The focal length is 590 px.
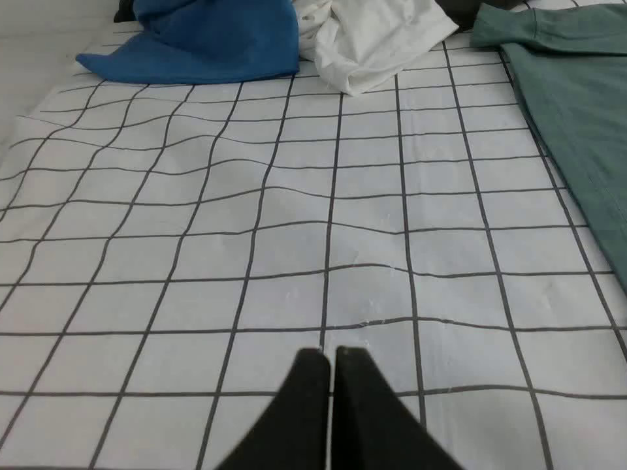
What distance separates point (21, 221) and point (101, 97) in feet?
0.636

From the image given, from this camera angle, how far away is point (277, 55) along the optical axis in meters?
0.555

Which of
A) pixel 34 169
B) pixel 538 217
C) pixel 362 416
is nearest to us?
pixel 362 416

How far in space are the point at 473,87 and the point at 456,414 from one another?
1.073 ft

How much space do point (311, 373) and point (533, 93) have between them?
0.433m

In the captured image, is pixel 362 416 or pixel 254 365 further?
pixel 254 365

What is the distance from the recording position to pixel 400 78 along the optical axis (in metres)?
0.528

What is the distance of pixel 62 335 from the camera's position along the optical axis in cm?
31.7

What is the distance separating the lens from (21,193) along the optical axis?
43.6cm

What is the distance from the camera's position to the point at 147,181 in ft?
1.421

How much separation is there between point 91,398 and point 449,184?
0.823ft

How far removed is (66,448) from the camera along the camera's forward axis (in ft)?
0.861

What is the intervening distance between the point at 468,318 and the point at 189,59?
1.393 feet

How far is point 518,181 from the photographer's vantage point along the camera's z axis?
386mm

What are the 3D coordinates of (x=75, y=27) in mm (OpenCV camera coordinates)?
(-288, -251, 723)

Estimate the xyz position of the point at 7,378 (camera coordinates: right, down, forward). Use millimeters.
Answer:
(-153, 72, 297)

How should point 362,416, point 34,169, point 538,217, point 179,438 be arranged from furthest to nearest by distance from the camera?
point 34,169 > point 538,217 > point 179,438 > point 362,416

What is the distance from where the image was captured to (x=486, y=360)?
274 mm

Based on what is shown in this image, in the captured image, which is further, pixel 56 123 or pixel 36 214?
pixel 56 123

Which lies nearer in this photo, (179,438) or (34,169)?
(179,438)

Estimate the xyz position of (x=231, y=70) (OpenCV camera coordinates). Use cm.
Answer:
(-7.8, -15.7, 56.5)

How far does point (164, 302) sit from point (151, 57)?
1.217ft

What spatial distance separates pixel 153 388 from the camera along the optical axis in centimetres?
28.3
